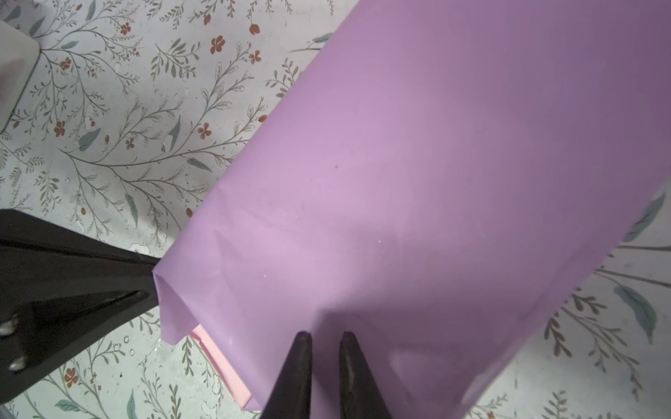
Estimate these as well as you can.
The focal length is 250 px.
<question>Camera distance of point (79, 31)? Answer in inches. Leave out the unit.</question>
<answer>10.9</answer>
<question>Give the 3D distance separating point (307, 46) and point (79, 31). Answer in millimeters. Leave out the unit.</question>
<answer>293</answer>
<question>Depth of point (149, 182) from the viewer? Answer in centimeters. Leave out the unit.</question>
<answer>22.5</answer>
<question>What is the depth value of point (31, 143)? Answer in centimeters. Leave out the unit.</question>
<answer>27.1</answer>
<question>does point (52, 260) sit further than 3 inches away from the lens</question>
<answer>Yes</answer>
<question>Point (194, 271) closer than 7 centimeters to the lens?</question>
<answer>No</answer>
